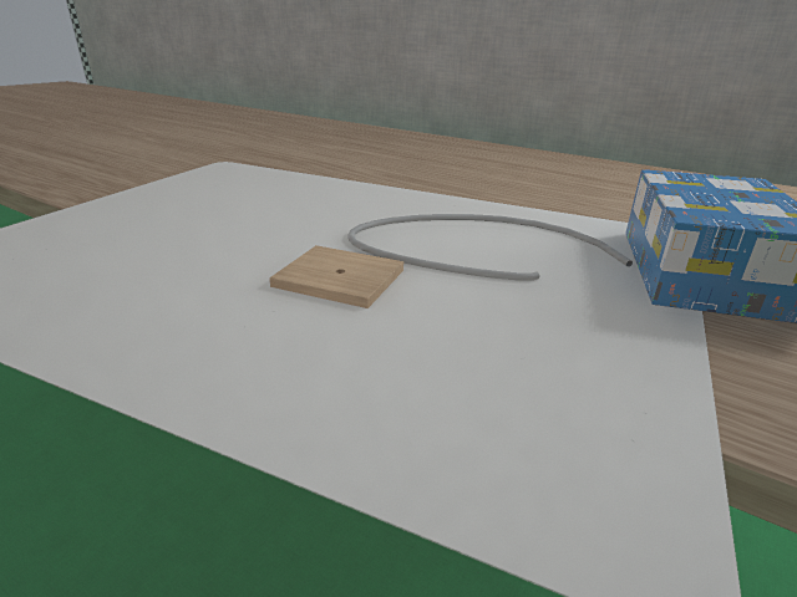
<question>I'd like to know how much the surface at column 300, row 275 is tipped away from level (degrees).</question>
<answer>0</answer>
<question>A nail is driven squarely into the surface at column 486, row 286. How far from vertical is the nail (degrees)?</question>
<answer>0</answer>
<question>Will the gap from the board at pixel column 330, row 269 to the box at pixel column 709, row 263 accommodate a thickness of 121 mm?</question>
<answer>yes</answer>
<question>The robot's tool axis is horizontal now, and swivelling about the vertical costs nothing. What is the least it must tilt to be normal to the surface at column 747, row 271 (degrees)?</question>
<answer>0</answer>
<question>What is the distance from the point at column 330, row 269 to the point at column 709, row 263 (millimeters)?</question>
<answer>269</answer>
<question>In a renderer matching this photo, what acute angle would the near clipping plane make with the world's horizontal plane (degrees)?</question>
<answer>61</answer>
